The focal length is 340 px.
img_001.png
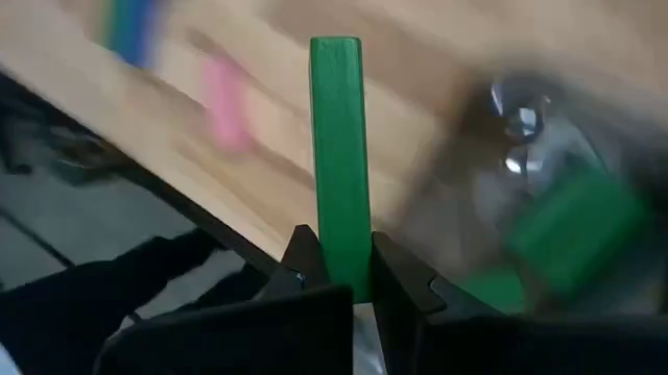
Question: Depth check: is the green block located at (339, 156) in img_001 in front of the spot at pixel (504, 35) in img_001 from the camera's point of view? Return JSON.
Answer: {"answer": true}

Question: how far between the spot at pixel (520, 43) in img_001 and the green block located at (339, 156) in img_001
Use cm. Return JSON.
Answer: {"answer_cm": 18.3}

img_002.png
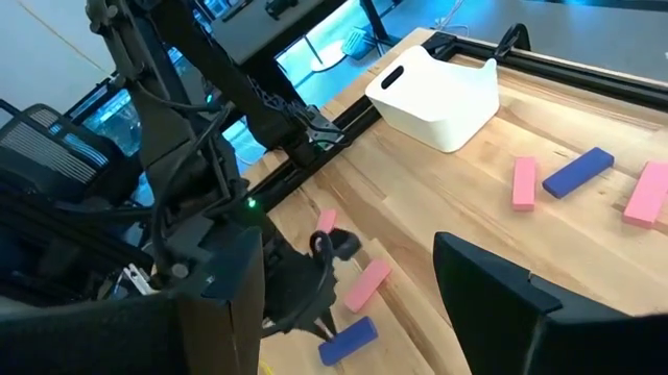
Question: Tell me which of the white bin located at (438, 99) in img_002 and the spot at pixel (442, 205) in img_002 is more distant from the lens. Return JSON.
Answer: {"answer": "white bin located at (438, 99) in img_002"}

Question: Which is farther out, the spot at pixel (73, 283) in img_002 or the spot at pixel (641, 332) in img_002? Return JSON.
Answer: {"answer": "spot at pixel (73, 283) in img_002"}

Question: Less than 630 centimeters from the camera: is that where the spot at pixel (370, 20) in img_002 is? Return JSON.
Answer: {"answer": true}

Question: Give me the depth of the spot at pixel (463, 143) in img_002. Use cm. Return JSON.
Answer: {"answer_cm": 52.3}

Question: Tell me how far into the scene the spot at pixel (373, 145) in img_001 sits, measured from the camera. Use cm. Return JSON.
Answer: {"answer_cm": 26.3}

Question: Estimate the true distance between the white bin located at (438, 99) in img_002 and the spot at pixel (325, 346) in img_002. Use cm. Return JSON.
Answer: {"answer_cm": 44.8}

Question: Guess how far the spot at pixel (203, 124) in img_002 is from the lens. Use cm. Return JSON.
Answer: {"answer_cm": 31.8}

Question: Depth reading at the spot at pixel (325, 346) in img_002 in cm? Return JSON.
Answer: {"answer_cm": 42.0}

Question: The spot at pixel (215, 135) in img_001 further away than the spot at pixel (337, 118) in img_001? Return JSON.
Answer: {"answer": true}

